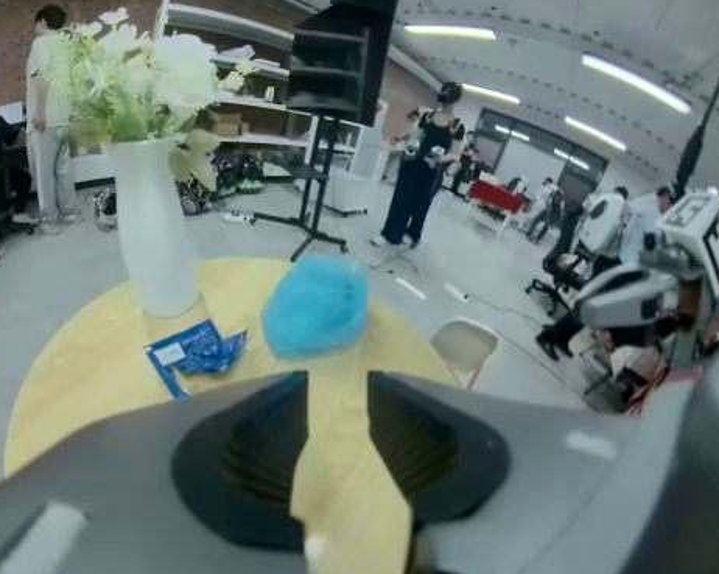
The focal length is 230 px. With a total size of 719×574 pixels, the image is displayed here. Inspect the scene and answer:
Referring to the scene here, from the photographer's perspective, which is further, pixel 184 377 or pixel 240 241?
pixel 240 241

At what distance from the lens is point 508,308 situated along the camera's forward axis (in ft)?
6.704

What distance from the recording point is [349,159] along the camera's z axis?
358.9cm

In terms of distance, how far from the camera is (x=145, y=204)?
176mm

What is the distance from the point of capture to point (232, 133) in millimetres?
1956

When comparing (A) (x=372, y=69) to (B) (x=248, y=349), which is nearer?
(B) (x=248, y=349)

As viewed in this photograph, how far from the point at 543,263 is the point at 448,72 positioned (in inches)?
185.02

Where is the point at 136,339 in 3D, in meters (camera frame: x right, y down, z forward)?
(-0.289, 0.080, 0.230)

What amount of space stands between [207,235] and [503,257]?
356.4 centimetres

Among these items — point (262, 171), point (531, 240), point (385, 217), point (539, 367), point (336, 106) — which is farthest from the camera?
point (531, 240)

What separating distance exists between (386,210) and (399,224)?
1.052 m

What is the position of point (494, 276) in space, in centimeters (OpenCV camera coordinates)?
(151.8, -9.4, 249.9)

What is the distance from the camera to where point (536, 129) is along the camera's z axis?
4.193m

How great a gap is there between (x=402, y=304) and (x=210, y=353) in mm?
1492

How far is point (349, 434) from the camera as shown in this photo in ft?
0.834

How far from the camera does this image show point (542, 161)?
446.7 centimetres

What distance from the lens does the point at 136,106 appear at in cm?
9.5
